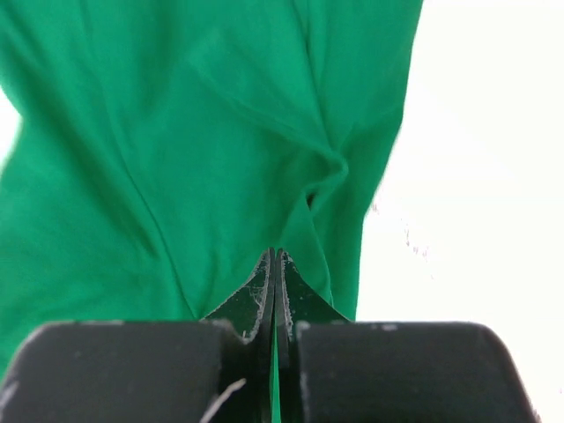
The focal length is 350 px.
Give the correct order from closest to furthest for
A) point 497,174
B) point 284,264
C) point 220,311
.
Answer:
1. point 220,311
2. point 284,264
3. point 497,174

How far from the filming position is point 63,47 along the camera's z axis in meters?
0.17

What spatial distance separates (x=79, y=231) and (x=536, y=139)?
0.837 feet

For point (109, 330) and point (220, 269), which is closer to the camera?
point (109, 330)

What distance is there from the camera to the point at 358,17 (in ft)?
0.59

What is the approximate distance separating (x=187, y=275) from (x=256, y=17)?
0.451 feet

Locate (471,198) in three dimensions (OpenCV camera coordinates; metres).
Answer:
(0.108, -0.008, 0.194)

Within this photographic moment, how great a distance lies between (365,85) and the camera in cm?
18.1

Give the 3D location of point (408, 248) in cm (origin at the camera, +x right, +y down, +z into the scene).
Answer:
(7.1, 2.0, 19.2)

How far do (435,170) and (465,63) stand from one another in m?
0.06

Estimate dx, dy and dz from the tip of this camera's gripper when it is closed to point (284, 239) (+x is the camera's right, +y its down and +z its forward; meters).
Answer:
(0.004, -0.007, 0.027)

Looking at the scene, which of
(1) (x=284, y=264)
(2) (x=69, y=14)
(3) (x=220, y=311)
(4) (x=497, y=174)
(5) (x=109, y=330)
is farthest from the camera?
(4) (x=497, y=174)

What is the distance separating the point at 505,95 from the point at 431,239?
93mm

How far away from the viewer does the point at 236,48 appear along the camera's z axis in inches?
6.94

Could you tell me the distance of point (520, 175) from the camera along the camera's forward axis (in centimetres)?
19.5

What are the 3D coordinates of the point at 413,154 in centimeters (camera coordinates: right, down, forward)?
(7.5, -3.2, 19.2)

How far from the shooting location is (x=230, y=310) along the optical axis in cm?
8.5

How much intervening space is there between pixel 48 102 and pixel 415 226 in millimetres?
204

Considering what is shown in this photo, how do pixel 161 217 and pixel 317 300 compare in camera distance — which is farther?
pixel 161 217

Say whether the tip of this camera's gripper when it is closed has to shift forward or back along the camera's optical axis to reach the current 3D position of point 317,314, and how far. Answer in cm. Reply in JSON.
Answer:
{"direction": "back", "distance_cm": 6.7}

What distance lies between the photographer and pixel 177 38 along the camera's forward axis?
17.5 cm

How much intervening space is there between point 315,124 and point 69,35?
0.435 ft

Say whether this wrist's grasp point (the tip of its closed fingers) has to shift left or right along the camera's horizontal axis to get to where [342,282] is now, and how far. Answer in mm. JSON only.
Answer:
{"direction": "right", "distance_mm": 35}

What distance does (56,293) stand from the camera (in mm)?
172

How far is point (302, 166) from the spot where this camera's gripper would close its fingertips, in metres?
0.06

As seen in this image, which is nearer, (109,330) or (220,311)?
(109,330)

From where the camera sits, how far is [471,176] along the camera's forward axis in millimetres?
194
